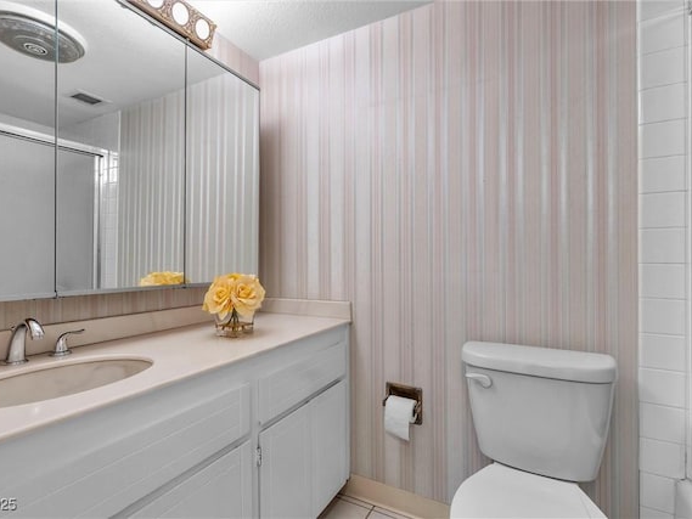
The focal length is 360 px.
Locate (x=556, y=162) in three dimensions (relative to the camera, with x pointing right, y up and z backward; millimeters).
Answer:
(778, 361, -1351)

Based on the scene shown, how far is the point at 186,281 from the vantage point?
1.48 m

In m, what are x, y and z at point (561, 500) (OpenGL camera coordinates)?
(0.62, -0.70, -1.06)

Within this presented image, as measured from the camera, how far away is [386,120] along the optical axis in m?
1.65

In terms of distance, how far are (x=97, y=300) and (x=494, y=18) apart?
1.86 m

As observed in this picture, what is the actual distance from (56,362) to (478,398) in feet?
4.44

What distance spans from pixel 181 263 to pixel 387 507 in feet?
4.63

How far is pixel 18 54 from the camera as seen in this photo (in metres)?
0.98

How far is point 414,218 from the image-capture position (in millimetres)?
1589

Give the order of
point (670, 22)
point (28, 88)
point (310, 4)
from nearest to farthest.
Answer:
1. point (28, 88)
2. point (670, 22)
3. point (310, 4)

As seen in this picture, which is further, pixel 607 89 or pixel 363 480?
pixel 363 480

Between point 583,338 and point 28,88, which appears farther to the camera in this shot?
point 583,338

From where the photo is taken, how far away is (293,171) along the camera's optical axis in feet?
6.14

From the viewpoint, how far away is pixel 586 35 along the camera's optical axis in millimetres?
1307

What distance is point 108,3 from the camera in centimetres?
119

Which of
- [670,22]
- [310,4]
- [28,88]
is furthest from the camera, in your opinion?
[310,4]

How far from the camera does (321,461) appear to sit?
145 centimetres

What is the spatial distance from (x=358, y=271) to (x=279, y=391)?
0.69 m

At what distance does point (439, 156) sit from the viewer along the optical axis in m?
1.54

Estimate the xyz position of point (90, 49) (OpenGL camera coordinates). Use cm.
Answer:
(-83, 68, -114)

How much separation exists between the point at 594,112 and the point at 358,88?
38.1 inches

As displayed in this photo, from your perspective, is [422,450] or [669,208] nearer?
[669,208]

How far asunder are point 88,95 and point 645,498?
2.28m
